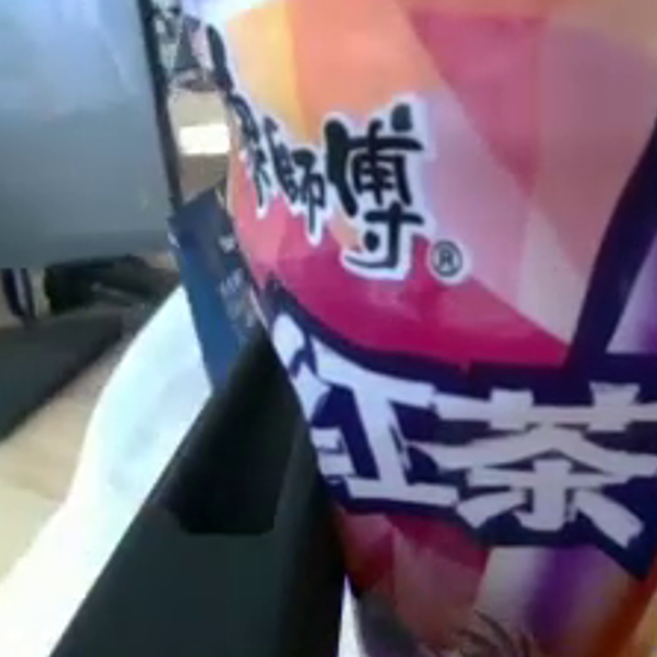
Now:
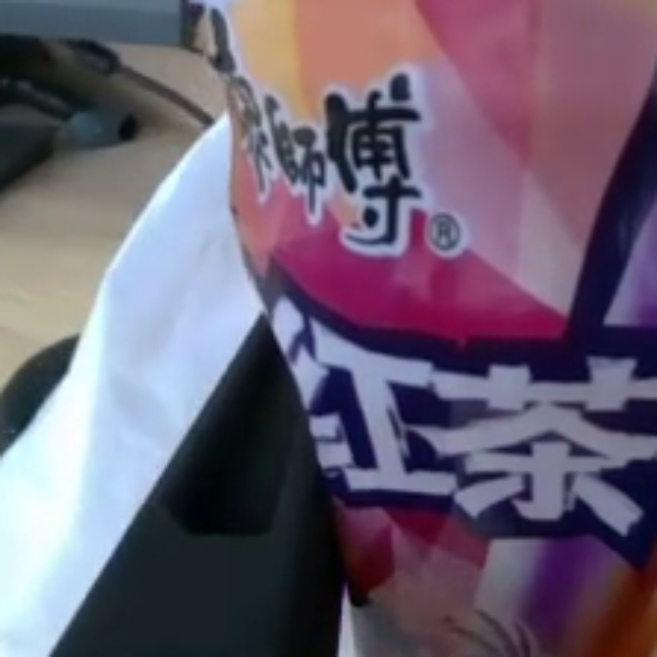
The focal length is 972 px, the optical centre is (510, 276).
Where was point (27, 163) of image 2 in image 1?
[104, 344]
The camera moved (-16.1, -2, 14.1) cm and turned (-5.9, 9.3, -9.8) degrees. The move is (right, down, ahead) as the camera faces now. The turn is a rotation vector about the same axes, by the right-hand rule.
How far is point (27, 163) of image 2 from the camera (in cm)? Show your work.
In image 1: (104, 344)
Lens distortion: small
With the camera's turn undone = (104, 344) rotated by (5.9, -9.3, 9.8) degrees = (-94, 155)
Parallax in x = -94 - 27 = -121 px
Pixels from centre = -94 - 510 = -604 px
Depth = (focal length * move right - pixels from centre * move ahead) / parallax = (972 * (-16.1) - (-604) * 14.1) / (-121) = (-15649.2 - (-8516.4)) / (-121) = -7132.8 / (-121) = 58.9 cm
